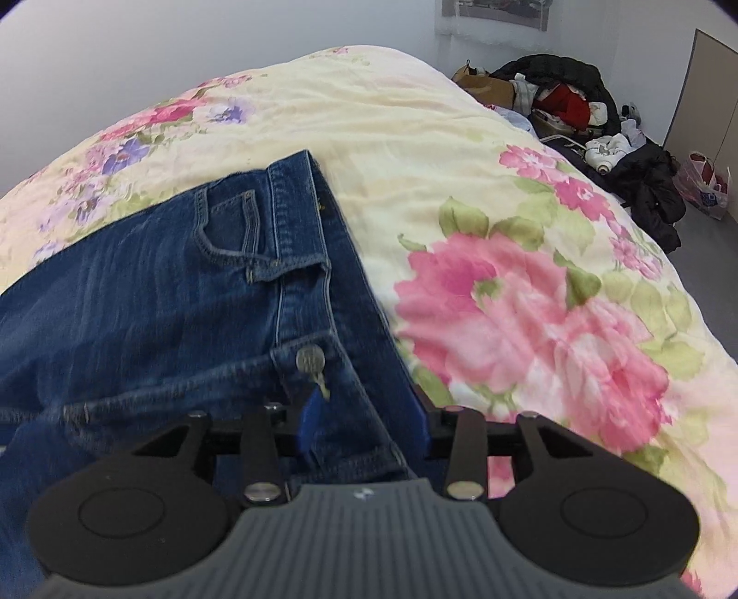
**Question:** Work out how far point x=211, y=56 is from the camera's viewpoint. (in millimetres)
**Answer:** 1190 millimetres.

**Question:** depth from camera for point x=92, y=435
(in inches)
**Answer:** 5.9 inches.

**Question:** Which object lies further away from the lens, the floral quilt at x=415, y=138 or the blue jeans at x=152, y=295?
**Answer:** The floral quilt.

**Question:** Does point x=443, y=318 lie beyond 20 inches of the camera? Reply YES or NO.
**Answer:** NO.

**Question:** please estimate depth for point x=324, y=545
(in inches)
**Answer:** 1.7 inches.

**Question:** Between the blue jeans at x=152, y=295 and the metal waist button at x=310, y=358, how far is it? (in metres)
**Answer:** 0.129 metres.

